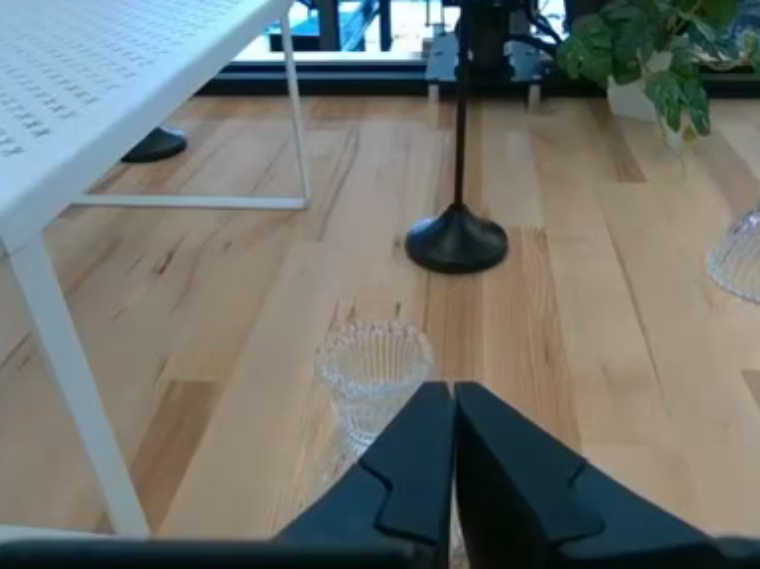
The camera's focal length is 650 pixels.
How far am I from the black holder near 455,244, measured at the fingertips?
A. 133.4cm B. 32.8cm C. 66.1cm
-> B
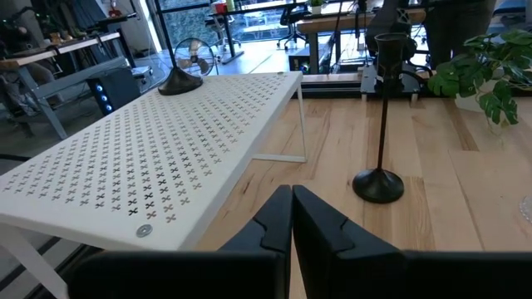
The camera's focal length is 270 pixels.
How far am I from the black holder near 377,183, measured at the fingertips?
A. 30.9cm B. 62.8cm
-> A
